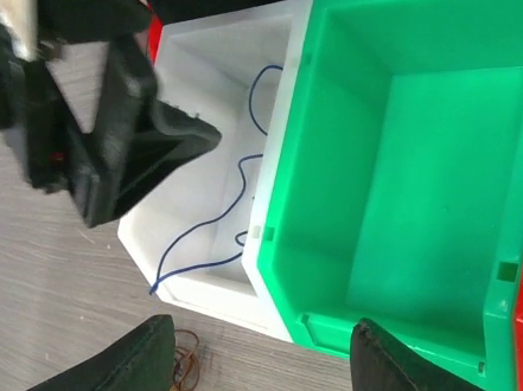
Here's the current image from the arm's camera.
Moving the gripper left: does that take it away from the green bin located at (395, 236)? (Y/N)
=> Y
If the gripper's fingertips can go 500 mm, is the white bin located at (217, 50) too far away to reach in a straight line? (Y/N)
=> N
With the white bin located at (217, 50) as the fixed target, is the green bin located at (395, 236) moved down or up in the image?
=> Up
